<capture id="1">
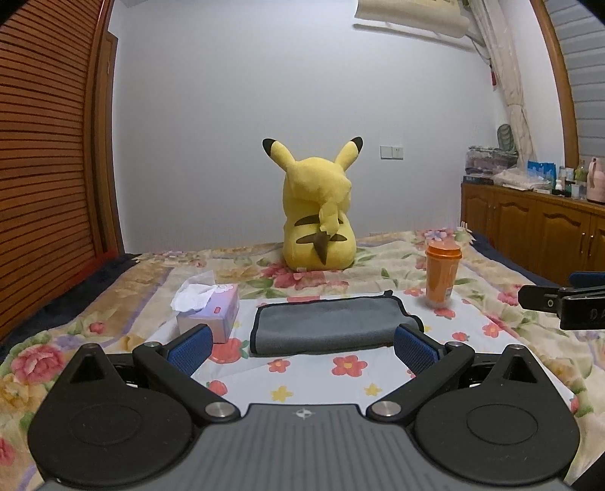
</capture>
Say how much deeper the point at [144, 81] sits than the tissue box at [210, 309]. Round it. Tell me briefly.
About 0.97 metres further away.
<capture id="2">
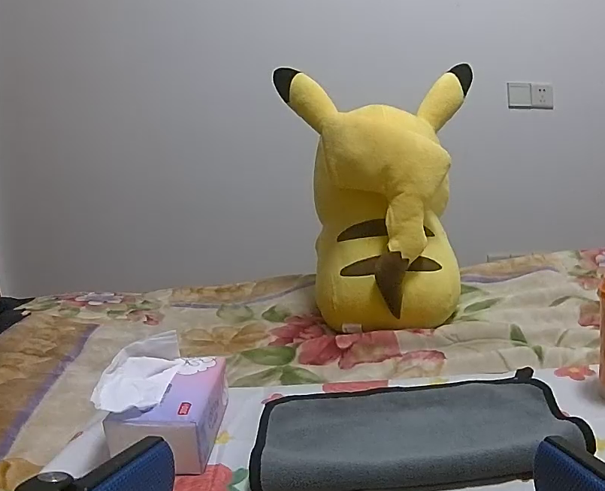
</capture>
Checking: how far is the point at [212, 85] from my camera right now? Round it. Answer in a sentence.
It's about 1.81 metres away.
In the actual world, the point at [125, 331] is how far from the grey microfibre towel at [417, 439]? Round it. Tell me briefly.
roughly 0.60 metres
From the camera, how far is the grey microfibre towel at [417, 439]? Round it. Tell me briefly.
About 0.48 metres from the camera.
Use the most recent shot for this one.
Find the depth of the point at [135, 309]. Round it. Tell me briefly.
Close to 1.04 metres.
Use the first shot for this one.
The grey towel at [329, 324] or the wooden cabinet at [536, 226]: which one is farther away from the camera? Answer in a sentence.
The wooden cabinet is the farther one.
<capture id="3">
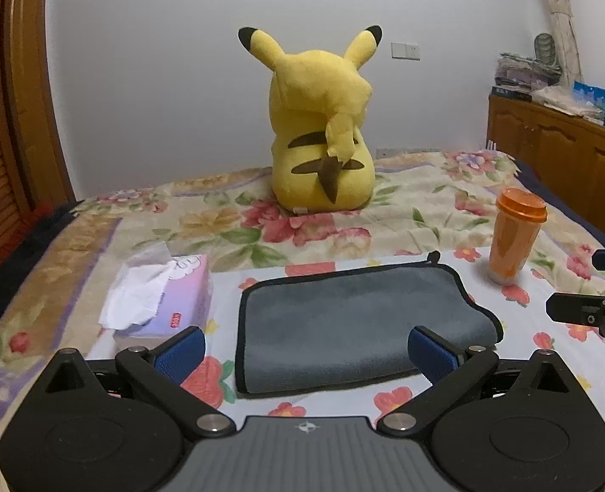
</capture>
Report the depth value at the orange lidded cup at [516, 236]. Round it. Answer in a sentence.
The depth is 0.37 metres.
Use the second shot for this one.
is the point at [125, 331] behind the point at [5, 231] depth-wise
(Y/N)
N
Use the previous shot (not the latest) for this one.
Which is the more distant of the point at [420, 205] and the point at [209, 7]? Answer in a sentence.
I think the point at [209, 7].
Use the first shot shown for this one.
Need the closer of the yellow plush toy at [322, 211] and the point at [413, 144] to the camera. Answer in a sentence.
The yellow plush toy at [322, 211] is closest.
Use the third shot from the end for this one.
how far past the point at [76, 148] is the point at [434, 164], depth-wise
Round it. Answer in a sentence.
The gap is 1.18 metres.
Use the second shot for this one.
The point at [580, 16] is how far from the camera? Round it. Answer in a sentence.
Its depth is about 1.73 metres.
